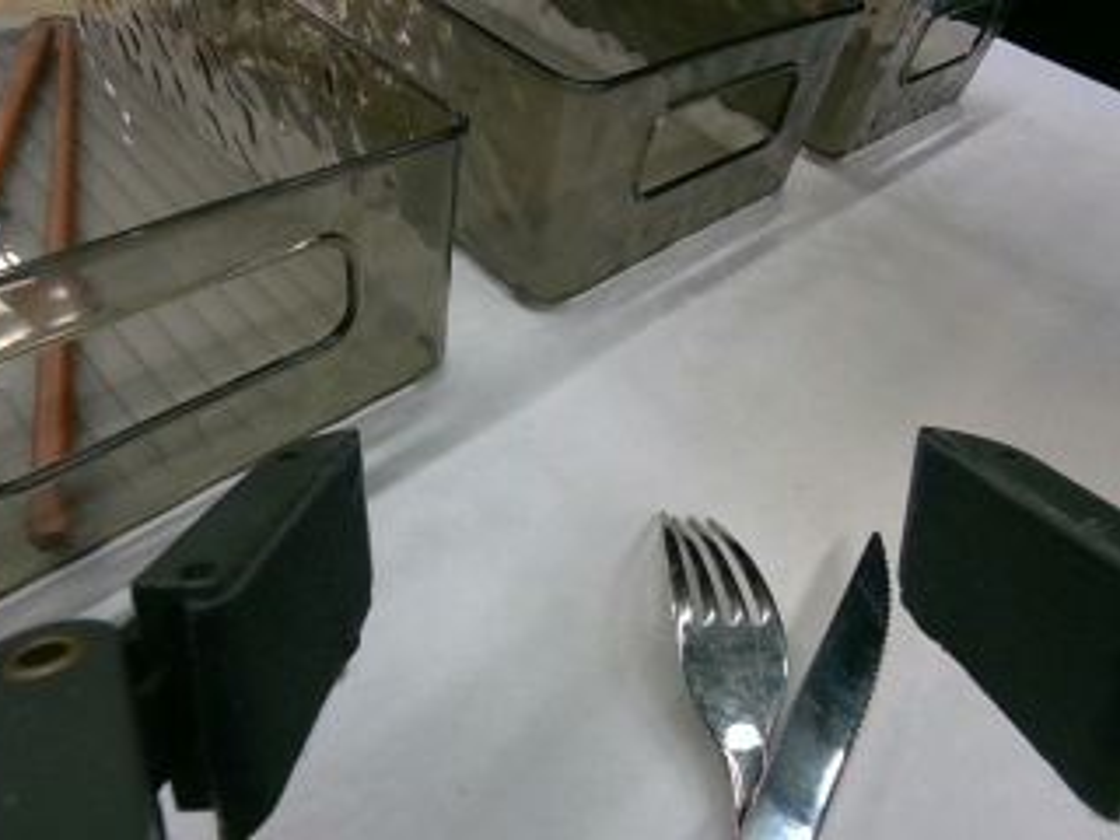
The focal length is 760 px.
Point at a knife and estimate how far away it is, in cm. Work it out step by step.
Location: (827, 698)
Edges: (802, 685), (867, 710)
Size in pixels = √((867 - 802)² + (710 - 685)²) = 70 px
Real size ≈ 1.5 cm
Depth = focal length × real size / size in pixels = 760 × 1.5 / 70 = 16.3 cm
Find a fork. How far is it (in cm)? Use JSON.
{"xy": [729, 645], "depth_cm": 16.3}
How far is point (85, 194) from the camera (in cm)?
24.5
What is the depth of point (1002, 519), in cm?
8.2
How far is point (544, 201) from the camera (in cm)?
21.9
